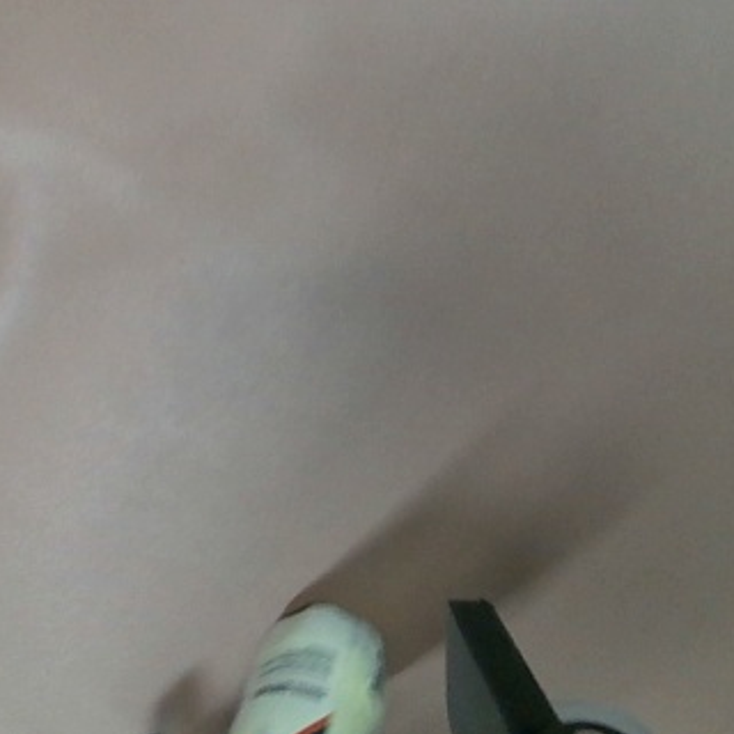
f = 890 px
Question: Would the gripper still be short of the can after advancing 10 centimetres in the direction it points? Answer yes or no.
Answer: Yes

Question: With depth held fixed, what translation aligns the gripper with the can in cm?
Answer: Right by 4 centimetres, down by 18 centimetres

